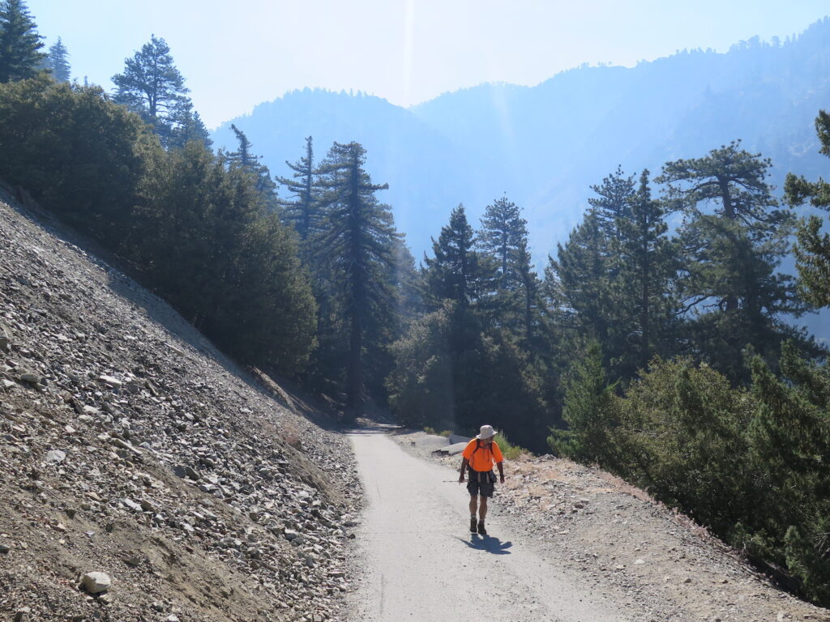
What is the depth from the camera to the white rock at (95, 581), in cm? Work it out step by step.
Edges: (80, 583), (111, 583)
True span across the view: about 22.1 cm
Span in the image = 111 - 80 = 31 px
Focal length: about 560 px
Depth = focal length * true span / span in the image = 560 * 22.1 / 31 = 399.2 cm
